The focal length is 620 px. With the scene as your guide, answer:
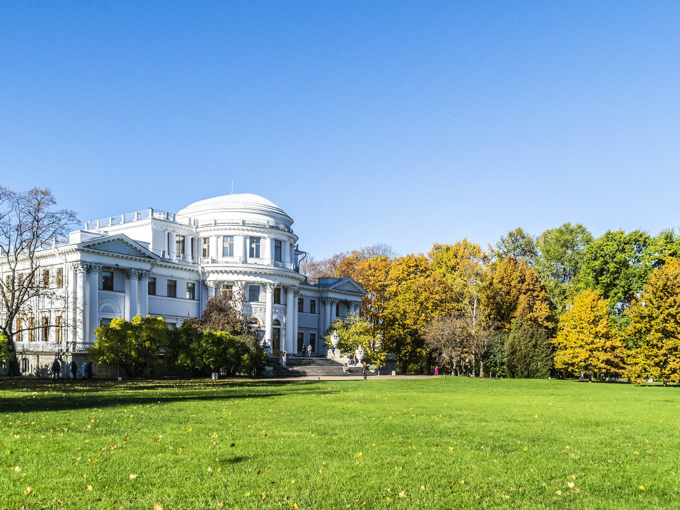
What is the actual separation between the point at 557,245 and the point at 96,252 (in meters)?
45.8

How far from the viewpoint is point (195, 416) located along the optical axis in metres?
15.0

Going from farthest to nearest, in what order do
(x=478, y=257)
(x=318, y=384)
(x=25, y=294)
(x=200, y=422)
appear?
1. (x=478, y=257)
2. (x=25, y=294)
3. (x=318, y=384)
4. (x=200, y=422)

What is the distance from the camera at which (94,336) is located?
1889 inches

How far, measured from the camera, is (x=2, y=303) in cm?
4579

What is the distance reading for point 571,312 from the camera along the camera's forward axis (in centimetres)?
4736

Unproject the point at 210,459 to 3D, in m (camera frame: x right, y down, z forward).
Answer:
(-1.95, 3.08, 9.30)

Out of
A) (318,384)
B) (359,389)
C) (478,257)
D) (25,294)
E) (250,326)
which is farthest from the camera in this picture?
(478,257)

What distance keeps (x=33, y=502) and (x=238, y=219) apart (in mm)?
53226

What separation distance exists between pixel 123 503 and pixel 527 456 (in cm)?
633

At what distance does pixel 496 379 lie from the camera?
42889mm

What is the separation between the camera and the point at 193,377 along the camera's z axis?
146 ft

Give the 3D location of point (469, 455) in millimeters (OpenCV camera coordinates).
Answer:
(2088, 3237, 10013)

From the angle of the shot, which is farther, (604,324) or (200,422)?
(604,324)

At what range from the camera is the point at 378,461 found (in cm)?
940

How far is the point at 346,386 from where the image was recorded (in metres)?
33.4

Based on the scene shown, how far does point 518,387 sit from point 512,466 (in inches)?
994

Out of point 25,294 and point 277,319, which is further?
point 277,319

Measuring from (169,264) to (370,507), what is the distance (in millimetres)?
50583

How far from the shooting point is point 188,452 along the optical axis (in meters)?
9.78

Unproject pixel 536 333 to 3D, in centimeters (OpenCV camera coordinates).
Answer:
(1536, 614, 4843)

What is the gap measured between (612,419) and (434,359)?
148 feet

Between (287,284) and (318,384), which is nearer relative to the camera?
(318,384)
